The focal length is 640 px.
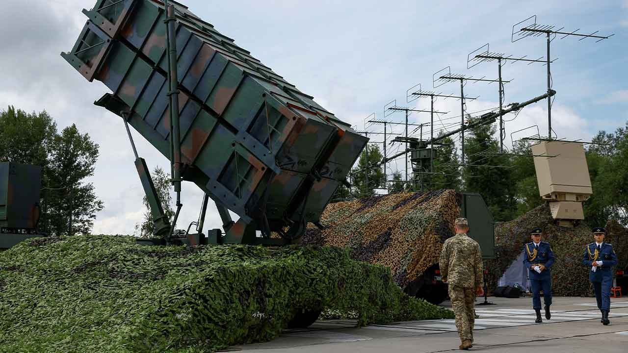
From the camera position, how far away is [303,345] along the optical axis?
29.0 feet

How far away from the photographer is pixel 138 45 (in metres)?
11.6

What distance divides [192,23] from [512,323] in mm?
8147

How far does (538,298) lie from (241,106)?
6781 millimetres

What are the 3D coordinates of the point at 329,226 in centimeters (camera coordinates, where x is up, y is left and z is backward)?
(-162, -50, -2062)

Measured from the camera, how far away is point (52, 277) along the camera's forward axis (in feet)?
35.0

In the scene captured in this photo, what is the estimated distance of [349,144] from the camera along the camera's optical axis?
36.8 ft

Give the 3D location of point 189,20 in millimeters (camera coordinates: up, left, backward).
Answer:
(2887, 2314, -11891)

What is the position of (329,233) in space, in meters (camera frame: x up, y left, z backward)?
(-1.80, -0.49, -20.34)

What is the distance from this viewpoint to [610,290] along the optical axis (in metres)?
11.6

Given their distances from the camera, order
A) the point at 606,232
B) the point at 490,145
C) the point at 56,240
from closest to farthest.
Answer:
the point at 56,240
the point at 606,232
the point at 490,145

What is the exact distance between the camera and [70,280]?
10.3m

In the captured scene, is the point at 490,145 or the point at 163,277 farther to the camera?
the point at 490,145

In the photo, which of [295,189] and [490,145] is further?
[490,145]

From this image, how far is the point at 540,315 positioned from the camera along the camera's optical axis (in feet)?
41.1

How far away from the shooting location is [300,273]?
948 centimetres

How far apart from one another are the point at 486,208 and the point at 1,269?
1245 centimetres

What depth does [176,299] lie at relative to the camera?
820cm

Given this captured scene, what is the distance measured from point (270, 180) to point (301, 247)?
1188mm

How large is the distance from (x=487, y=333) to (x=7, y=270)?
8.52m

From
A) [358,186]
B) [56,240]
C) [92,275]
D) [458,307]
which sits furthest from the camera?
[358,186]

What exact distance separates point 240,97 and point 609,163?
141 ft

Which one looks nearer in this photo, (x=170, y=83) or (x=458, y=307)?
(x=458, y=307)
